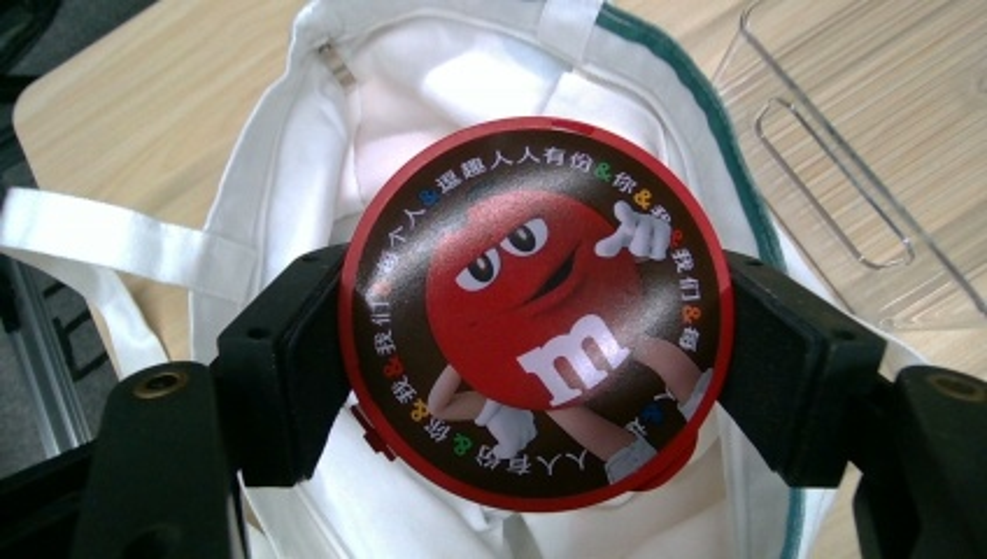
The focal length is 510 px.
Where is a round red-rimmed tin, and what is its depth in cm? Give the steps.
Position in the image: (536, 296)
Edge pixels: (341, 313), (732, 313)
Size in the image = 732 - 341 = 391 px
Physical size ≈ 6.7 cm
Depth = focal length · physical size / size in the image = 510 · 6.7 / 391 = 8.7 cm
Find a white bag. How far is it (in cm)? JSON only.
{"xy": [413, 68], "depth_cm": 26.0}
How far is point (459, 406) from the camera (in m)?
0.085
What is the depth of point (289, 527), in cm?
21.1
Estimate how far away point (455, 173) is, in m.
0.086
